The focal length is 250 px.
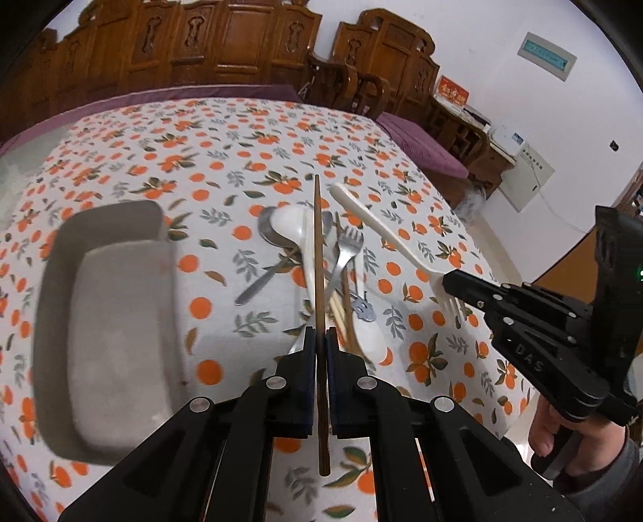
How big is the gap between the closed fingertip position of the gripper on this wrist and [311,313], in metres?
0.097

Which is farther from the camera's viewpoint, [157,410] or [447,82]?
[447,82]

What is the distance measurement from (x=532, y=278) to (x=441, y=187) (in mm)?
979

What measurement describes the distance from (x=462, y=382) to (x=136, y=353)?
1.076 feet

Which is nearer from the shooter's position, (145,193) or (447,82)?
(145,193)

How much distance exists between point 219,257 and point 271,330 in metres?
0.090

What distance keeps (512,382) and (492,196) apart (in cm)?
167.9

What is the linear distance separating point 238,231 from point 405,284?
0.201 m

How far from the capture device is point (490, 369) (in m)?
0.252

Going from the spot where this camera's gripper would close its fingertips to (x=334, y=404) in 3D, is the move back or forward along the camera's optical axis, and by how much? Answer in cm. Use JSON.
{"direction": "back", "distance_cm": 5.6}

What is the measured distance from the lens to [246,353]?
188 mm

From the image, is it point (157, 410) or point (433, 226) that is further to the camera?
point (433, 226)

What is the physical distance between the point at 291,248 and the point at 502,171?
1.728 metres

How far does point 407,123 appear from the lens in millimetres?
1155

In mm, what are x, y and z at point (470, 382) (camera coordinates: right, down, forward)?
(177, 130, 233)

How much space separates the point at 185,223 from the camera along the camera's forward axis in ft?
0.781

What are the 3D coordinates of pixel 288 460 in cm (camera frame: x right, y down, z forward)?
(-2.5, 14.3, 14.7)

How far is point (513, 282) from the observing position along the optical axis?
130.2cm

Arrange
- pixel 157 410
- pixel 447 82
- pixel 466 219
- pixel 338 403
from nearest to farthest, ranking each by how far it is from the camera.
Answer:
pixel 338 403 → pixel 157 410 → pixel 447 82 → pixel 466 219

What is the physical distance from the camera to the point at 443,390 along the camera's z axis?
0.219 metres

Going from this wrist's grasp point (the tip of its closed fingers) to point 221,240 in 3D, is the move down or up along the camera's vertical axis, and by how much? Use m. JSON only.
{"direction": "up", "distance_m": 0.069}

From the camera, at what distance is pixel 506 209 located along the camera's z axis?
132.7 cm

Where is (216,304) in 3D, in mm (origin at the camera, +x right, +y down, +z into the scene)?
(-92, 27, 203)

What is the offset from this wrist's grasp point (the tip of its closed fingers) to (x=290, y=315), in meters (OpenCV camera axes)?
(-0.027, 0.003, 0.089)

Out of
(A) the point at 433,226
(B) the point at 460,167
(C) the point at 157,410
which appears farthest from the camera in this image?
(B) the point at 460,167

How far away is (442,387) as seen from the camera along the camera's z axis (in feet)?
0.723

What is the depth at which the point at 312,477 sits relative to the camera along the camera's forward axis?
143 mm
